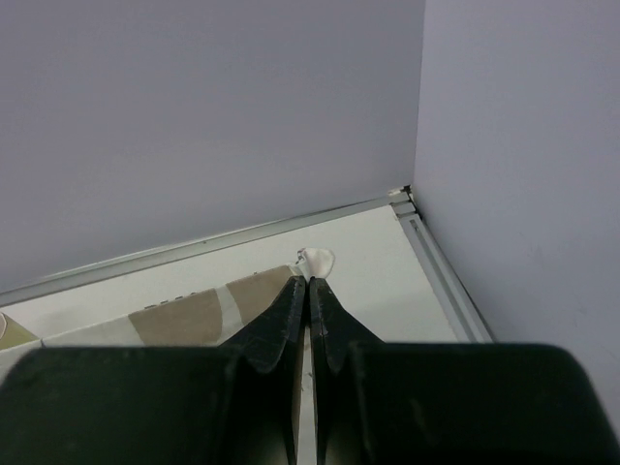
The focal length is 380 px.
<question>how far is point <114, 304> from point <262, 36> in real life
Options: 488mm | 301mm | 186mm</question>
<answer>488mm</answer>
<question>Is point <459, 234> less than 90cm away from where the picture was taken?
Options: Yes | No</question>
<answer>Yes</answer>
